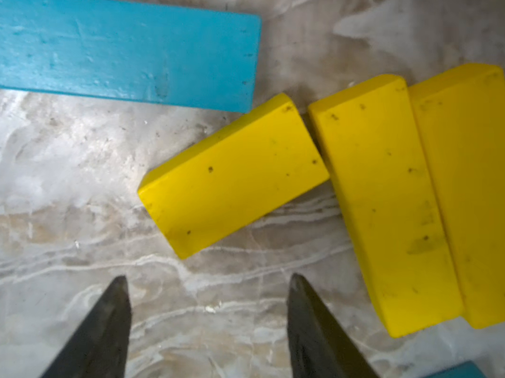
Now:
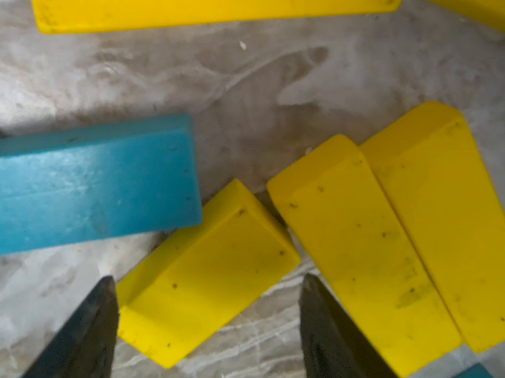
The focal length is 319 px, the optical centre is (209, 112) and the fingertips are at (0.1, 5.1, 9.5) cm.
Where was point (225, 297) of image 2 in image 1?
[253, 194]
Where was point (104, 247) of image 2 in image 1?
[147, 131]
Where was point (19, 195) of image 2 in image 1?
[101, 39]
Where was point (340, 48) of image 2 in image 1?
out of view
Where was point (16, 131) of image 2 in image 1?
out of view
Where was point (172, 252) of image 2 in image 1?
[213, 140]
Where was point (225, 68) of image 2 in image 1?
out of view
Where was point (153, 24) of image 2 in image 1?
out of view
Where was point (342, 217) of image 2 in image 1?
[376, 141]
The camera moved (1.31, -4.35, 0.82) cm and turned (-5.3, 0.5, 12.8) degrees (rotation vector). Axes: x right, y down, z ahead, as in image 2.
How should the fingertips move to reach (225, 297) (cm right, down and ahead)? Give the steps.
In image 1: (253, 194)
Lens distortion: small
With the camera's turn undone = (253, 194) rotated by (5.3, -0.5, -12.8) degrees = (263, 152)
Parallax in y = 152 - 297 = -145 px
Pixels from centre = 152 - 112 = 40 px
Depth = (focal length * move down - pixels from centre * move ahead) / parallax = (319 * (-4.35) - 40 * 0.82) / (-145) = (-1387.65 - 32.8) / (-145) = -1420.45 / (-145) = 9.8 cm
Right of the camera: about 0.5 cm
Down from the camera: about 5.3 cm
Offset = (right, down, depth) - fingertips = (0.5, 5.3, 9.8) - (0.1, 5.1, 9.5) = (0.4, 0.2, 0.3) cm
Between the fingers? yes
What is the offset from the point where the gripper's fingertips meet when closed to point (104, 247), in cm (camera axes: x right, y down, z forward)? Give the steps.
In image 1: (147, 131)
Lens distortion: small
With the camera's turn undone = (147, 131) rotated by (5.3, -0.5, -12.8) degrees = (147, 115)
Parallax in y = 115 - 247 = -132 px
Pixels from centre = 115 - 112 = 3 px
Depth = (focal length * move down - pixels from centre * move ahead) / parallax = (319 * (-4.35) - 3 * 0.82) / (-132) = (-1387.65 - 2.46) / (-132) = -1390.11 / (-132) = 10.5 cm
Right of the camera: about -3.4 cm
Down from the camera: about 4.2 cm
Offset = (right, down, depth) - fingertips = (-3.4, 4.2, 10.5) - (0.1, 5.1, 9.5) = (-3.5, -0.9, 1.0) cm
Between the fingers? maybe
